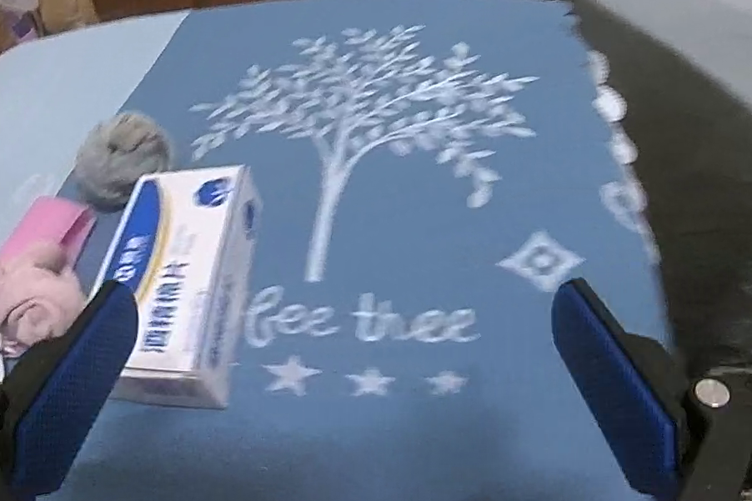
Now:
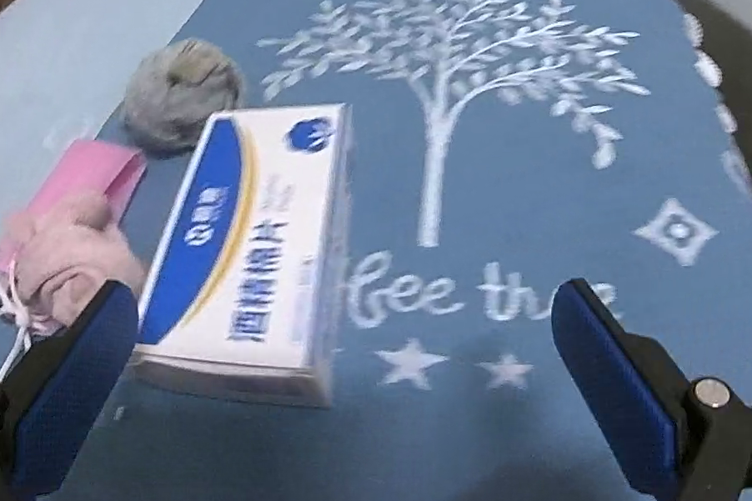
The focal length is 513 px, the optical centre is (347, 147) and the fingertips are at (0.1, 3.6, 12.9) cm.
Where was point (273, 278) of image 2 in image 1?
[175, 305]
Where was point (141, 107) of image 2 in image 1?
[88, 170]
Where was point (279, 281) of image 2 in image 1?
[179, 307]
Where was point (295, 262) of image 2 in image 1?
[191, 293]
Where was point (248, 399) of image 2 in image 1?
[161, 401]
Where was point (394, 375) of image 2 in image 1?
[278, 384]
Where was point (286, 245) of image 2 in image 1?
[186, 280]
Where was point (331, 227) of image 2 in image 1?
[222, 267]
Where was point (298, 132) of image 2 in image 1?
[204, 190]
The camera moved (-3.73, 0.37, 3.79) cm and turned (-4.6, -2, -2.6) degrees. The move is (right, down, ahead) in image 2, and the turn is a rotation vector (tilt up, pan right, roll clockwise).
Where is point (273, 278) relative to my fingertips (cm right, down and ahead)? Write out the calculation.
Same point in image 1: (175, 305)
Lens distortion: too large to triangulate
Depth by eye ≈ 13.6 cm
Right of the camera = (x - centre x) × depth / focal length = (273 - 347) × 13.6 / 513 = -2.0 cm
Down from the camera = (y - centre y) × depth / focal length = (278 - 147) × 13.6 / 513 = 3.5 cm
Offset = (right, down, depth) - fingertips = (-2.0, 3.5, 13.6) - (0.1, 3.6, 12.9) = (-2.1, -0.1, 0.7) cm
Would the fingertips close on that exact spot? maybe
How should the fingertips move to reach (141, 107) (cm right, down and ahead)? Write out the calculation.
Same point in image 1: (88, 170)
Lens distortion: too large to triangulate
Depth by eye ≈ 20.8 cm
Right of the camera ≈ -8.9 cm
Down from the camera ≈ -1.8 cm
Offset = (right, down, depth) - fingertips = (-8.9, -1.8, 20.8) - (0.1, 3.6, 12.9) = (-9.0, -5.4, 7.9) cm
Would the fingertips close on that exact spot? no
